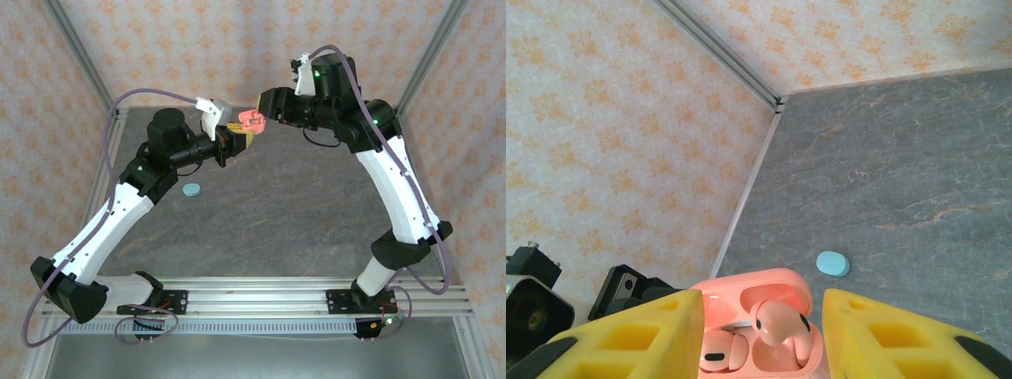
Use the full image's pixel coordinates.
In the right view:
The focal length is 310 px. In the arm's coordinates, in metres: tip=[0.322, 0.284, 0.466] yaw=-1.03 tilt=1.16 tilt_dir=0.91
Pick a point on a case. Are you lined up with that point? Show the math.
Case: at (760, 287)
Spot straight below the gripper: (994, 365)
Error right in the image ≈ -0.018 m
Error up in the image ≈ 0.012 m
Image right, in the arm's axes = (cos(yaw), sin(yaw)) = (cos(-1.03), sin(-1.03)) = (0.515, -0.857)
Image up, in the arm's axes = (-sin(yaw), cos(yaw)) = (0.857, 0.515)
Move = error right · image right + error up · image up = -0.018 · (0.515, -0.857) + 0.012 · (0.857, 0.515) = (0.001, 0.022) m
New position = tip + move = (0.322, 0.284) + (0.001, 0.022) = (0.323, 0.306) m
Length of the move = √(0.001² + 0.022²) = 0.022 m
Lined up (within 0.02 m)? 0.022 ≥ 0.02, so no
